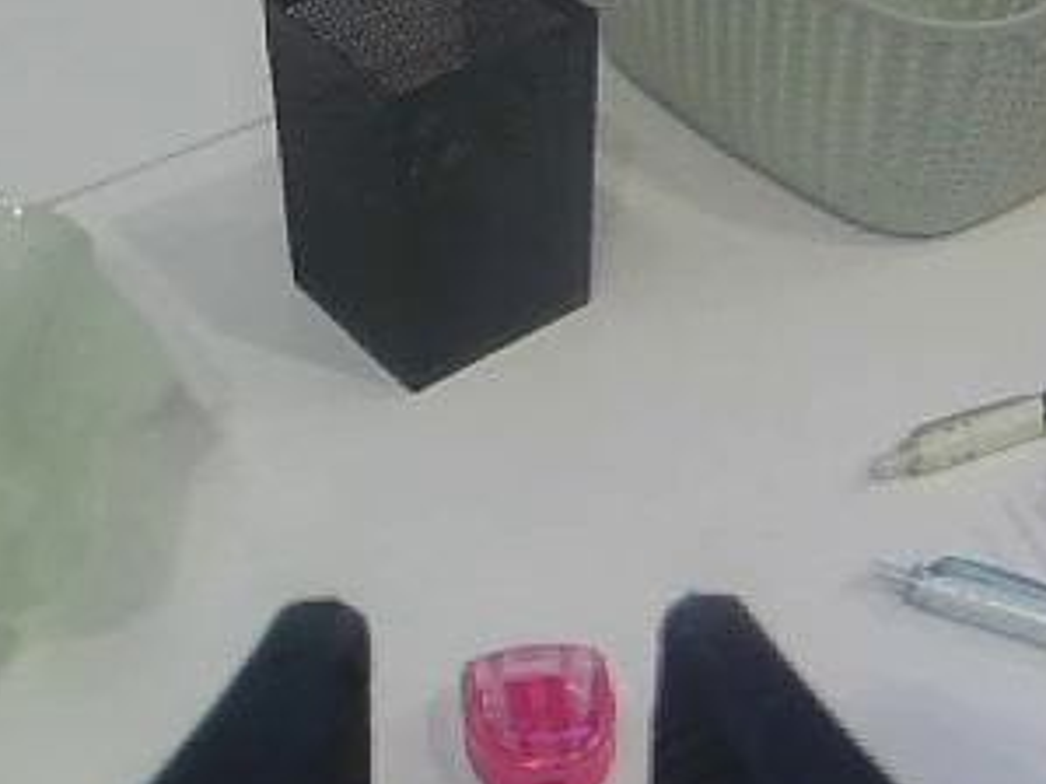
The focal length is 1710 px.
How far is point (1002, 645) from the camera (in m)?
0.445
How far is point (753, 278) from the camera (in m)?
0.565
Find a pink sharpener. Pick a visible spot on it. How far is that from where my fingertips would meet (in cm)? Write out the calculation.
Where the fingertips would meet: at (510, 721), depth ≈ 12.0 cm
Pink sharpener: at (540, 726), depth ≈ 40.9 cm
Ahead = object depth - fingertip depth = 40.9 - 12.0 = 28.9 cm
Right of the fingertips ≈ 1.3 cm
Down from the fingertips ≈ 7.7 cm
Straight-line distance = sqrt(ahead^2 + right^2 + down^2) = sqrt(28.9^2 + 1.3^2 + 7.7^2) = 29.9 cm
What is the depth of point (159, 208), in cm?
60.3
